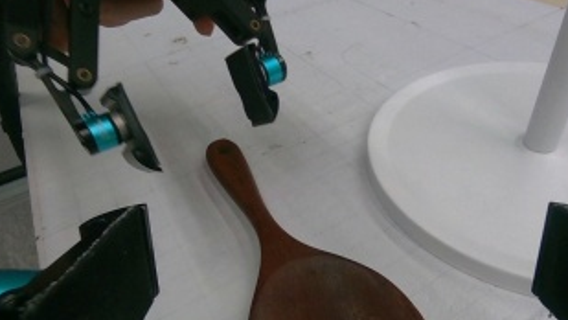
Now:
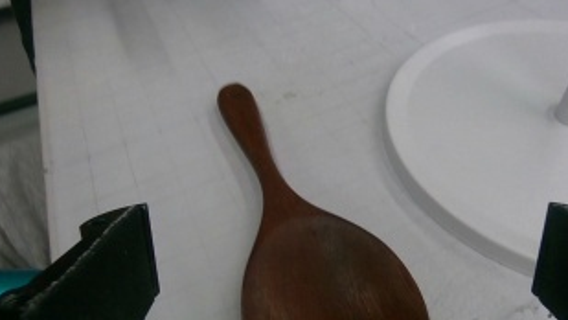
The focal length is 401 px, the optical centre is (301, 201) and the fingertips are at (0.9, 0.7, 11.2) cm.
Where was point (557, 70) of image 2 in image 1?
[519, 104]
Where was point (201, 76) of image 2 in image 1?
[188, 135]
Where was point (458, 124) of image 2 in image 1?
[437, 158]
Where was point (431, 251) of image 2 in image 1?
[428, 280]
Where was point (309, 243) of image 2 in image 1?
[310, 283]
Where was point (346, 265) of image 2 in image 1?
[348, 301]
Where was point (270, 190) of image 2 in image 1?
[266, 235]
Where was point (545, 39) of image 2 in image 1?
[503, 78]
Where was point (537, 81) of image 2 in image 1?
[503, 115]
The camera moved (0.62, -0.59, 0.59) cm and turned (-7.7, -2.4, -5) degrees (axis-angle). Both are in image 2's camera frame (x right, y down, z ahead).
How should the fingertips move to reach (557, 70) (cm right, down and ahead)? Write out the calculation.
Same point in image 1: (519, 104)
Lens distortion: small
With the camera's turn undone = (519, 104) rotated by (7.7, 2.4, 5) degrees = (561, 63)
Shift in y = 63 - 70 = -7 px, too small to triangulate
Depth ≈ 25.2 cm
Right of the camera ≈ 16.3 cm
Down from the camera ≈ -8.3 cm
Offset = (right, down, depth) - fingertips = (16.3, -8.3, 25.2) - (0.9, 0.7, 11.2) = (15.4, -9.0, 14.0) cm
Between the fingers? no
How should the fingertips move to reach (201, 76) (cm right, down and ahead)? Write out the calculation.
Same point in image 1: (188, 135)
Lens distortion: small
With the camera's turn undone = (188, 135) rotated by (7.7, 2.4, 5) degrees = (211, 70)
Shift in x = 211 - 201 = 10 px
Pixels from centre = 211 - 301 = -90 px
Depth = (focal length · move right - pixels from centre · move ahead) / shift = (401 · 0.62 - (-90) · 0.59) / 10 = (248.62 - (-53.1)) / 10 = 301.72 / 10 = 30.2 cm
Right of the camera = (x - centre x) · depth / focal length = (201 - 301) · 30.2 / 401 = -7.5 cm
Down from the camera = (y - centre y) · depth / focal length = (76 - 201) · 30.2 / 401 = -9.4 cm
Offset = (right, down, depth) - fingertips = (-7.5, -9.4, 30.2) - (0.9, 0.7, 11.2) = (-8.4, -10.1, 19.0) cm
Between the fingers? no
